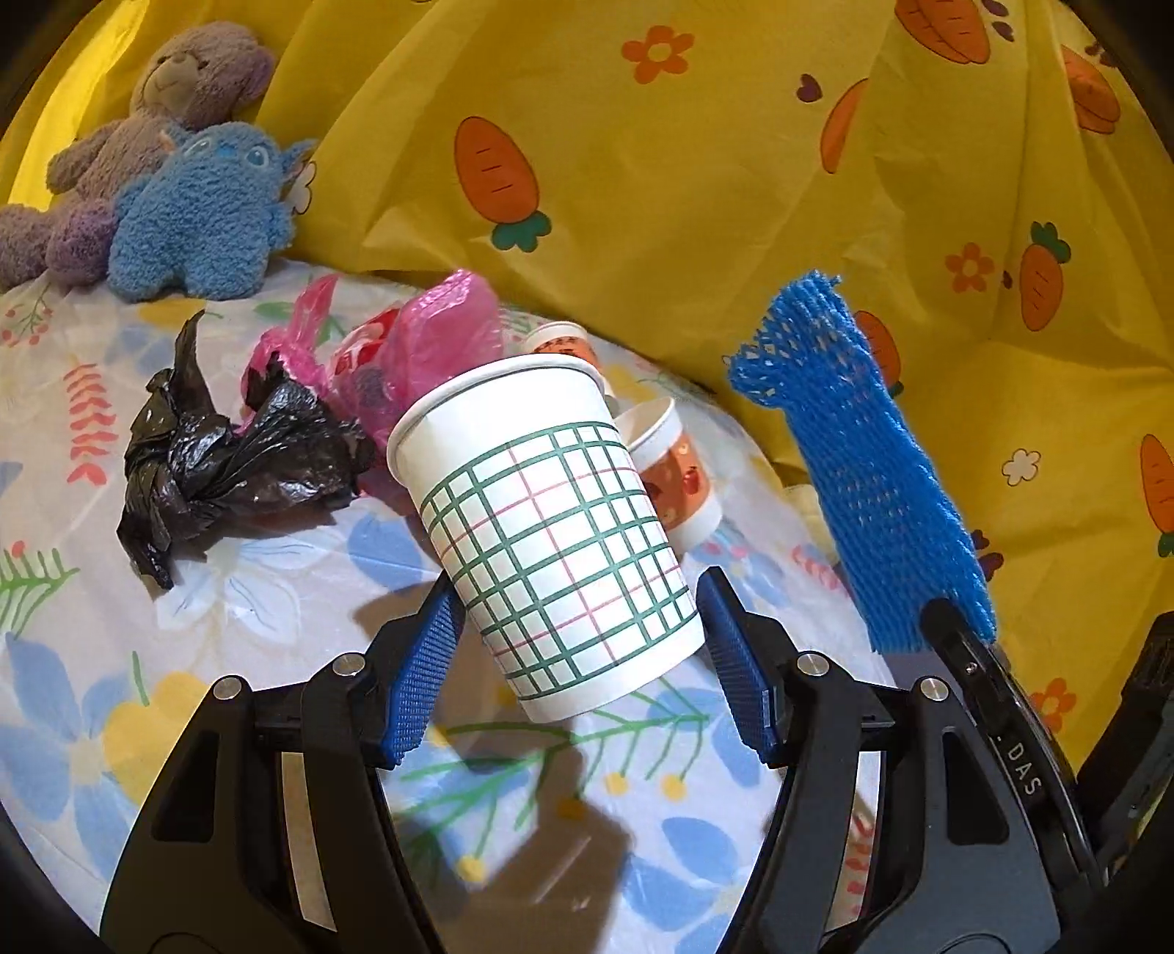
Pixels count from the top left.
please estimate depth for the white checked paper cup seen at x=515, y=468
(in mm) Number only. Answer: 92
100 mm wide hole, the white checked paper cup seen at x=515, y=468 pass or not Answer: Yes
What's the z-distance of the black plastic bag seen at x=287, y=465 from the camera, in mm? Number only. Answer: 158
